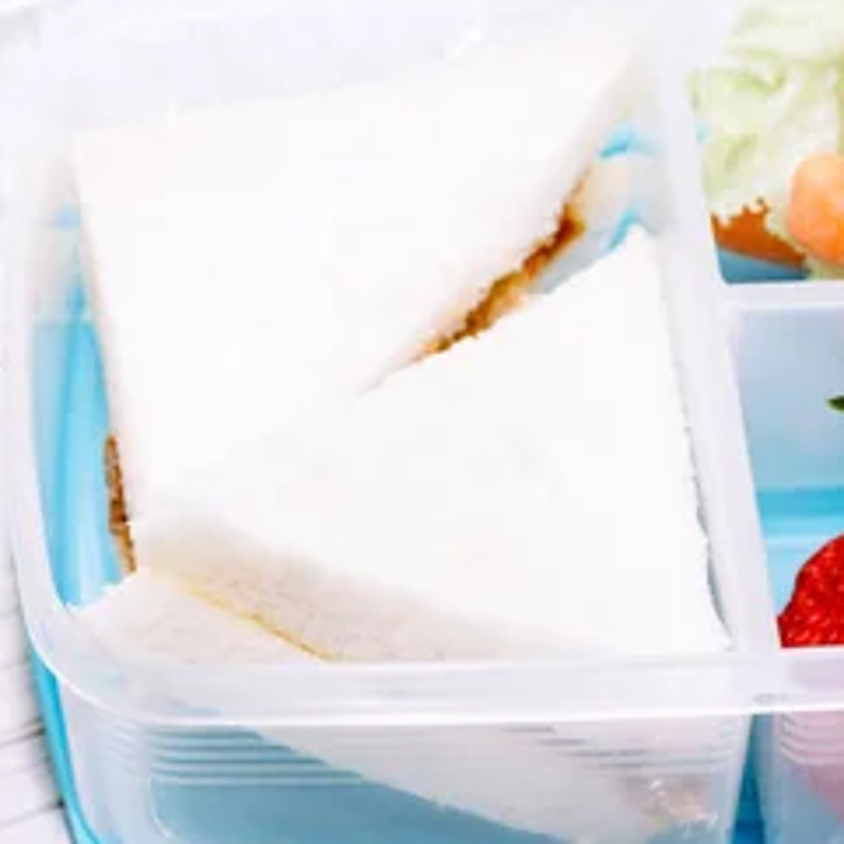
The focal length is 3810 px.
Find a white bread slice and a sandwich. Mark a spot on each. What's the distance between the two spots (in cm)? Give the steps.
White bread slice: at (439, 758), depth ~ 51.4 cm
Sandwich: at (467, 555), depth ~ 52.6 cm
Gap in the image plane ~ 2.8 cm
Depth gap = 52.6 - 51.4 = 1.2 cm
Distance = sqrt(gap in the image plane**2 + depth gap**2) = sqrt(2.8**2 + 1.2**2) = 3.0 cm
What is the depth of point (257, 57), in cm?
61.8
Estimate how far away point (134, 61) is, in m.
0.62
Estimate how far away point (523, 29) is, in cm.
61.7
